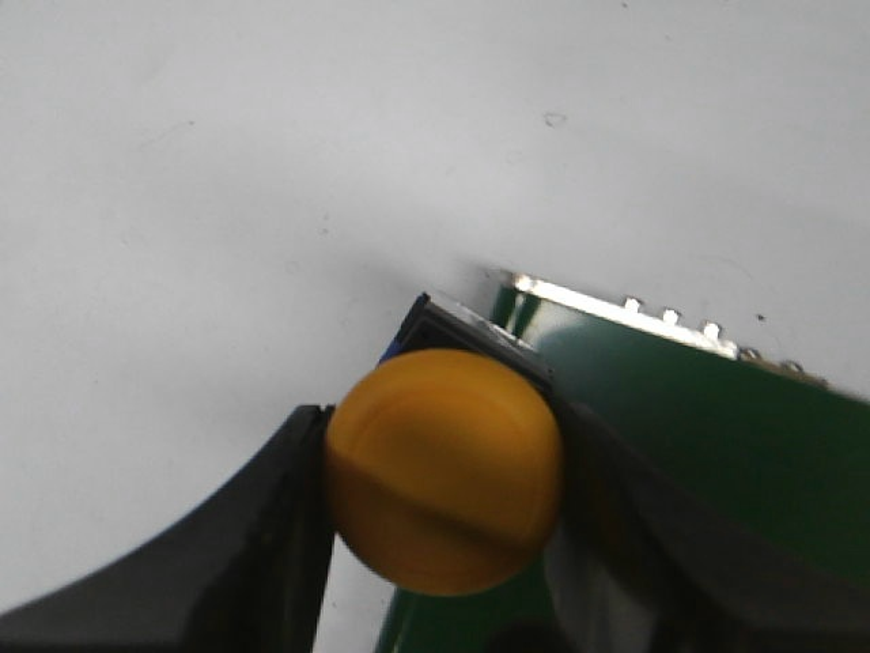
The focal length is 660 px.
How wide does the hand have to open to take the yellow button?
3.8 centimeters
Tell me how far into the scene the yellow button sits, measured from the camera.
10.7 centimeters
